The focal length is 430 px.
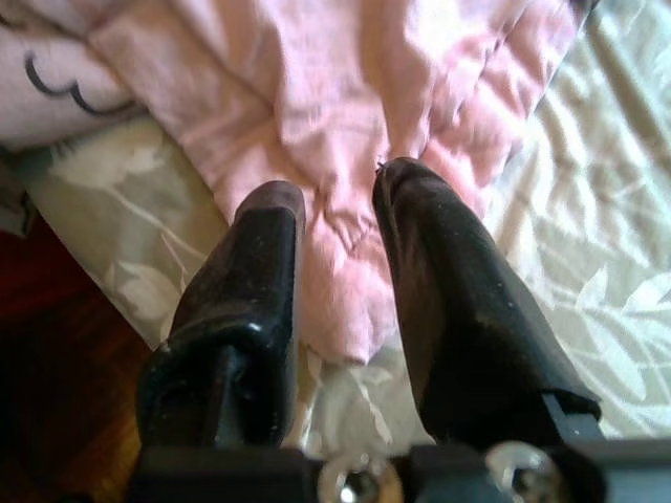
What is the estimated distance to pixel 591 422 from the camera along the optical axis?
0.223ft

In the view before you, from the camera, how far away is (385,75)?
0.741ft

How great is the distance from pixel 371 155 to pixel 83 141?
17.1 centimetres

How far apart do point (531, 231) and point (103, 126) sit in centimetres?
25.3

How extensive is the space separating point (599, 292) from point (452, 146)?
111 millimetres

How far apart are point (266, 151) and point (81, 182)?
0.12m

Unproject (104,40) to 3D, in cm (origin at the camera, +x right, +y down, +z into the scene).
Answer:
(-12.4, -11.4, 22.8)

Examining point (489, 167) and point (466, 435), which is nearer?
point (466, 435)

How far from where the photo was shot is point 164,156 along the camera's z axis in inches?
9.47

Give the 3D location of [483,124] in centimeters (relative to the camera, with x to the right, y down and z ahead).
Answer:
(8.4, -7.0, 23.1)

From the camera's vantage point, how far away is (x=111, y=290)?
26.1 cm

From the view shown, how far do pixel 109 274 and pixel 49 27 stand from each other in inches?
5.53

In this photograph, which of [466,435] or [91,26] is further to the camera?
[91,26]

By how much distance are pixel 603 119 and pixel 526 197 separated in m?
0.08

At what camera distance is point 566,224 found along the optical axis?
23.6 centimetres

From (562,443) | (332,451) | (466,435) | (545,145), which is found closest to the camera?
(562,443)

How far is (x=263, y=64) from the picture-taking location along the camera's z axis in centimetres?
21.8

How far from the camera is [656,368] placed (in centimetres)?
21.0

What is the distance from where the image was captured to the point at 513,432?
0.240ft

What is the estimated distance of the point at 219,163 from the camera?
22.8 cm

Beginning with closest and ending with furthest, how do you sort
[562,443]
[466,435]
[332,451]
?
[562,443] → [466,435] → [332,451]

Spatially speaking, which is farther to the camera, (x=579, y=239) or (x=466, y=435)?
(x=579, y=239)

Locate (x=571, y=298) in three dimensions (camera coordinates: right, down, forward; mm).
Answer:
(127, 26, 220)
